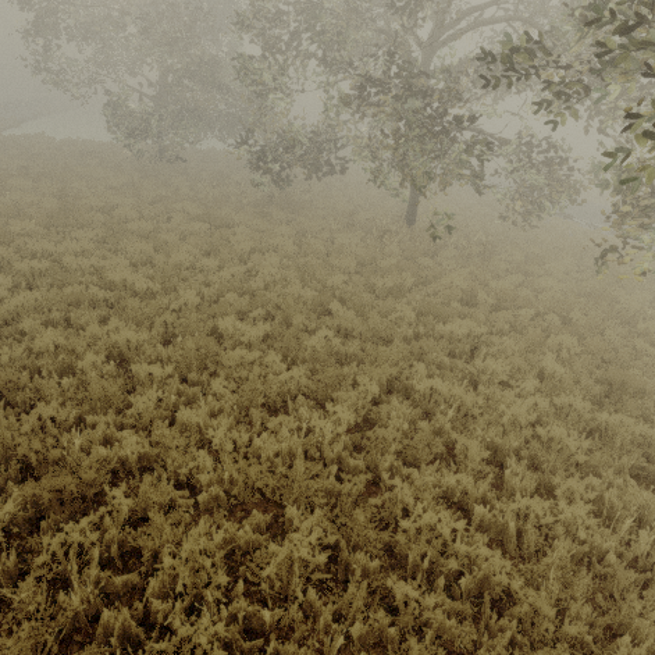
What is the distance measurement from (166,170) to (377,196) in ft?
34.4

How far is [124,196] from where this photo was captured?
54.1 ft

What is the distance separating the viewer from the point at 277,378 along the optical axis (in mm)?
7446

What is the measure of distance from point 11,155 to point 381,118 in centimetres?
2055

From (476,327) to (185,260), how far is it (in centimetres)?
724

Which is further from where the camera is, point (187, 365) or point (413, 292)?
point (413, 292)

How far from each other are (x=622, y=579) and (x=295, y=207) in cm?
1554

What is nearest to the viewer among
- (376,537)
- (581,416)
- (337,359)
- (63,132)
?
(376,537)

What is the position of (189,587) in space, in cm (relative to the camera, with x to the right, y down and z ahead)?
(-122, 232, 429)

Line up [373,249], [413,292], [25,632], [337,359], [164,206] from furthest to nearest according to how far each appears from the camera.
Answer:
[164,206] → [373,249] → [413,292] → [337,359] → [25,632]

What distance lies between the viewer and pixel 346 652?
4108 millimetres

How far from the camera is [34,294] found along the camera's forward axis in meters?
8.33

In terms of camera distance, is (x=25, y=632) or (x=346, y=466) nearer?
(x=25, y=632)

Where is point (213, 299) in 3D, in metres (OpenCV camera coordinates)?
(-2.42, -0.64, 9.68)

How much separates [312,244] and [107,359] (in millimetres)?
6862

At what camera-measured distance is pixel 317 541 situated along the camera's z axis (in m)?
4.43

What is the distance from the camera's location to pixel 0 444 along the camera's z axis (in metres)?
5.40

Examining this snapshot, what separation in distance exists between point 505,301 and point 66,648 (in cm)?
1004

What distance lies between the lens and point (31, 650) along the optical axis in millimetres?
3636

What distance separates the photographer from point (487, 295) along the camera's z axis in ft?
38.3

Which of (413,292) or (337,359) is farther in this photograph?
(413,292)

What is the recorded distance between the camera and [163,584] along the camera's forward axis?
167 inches
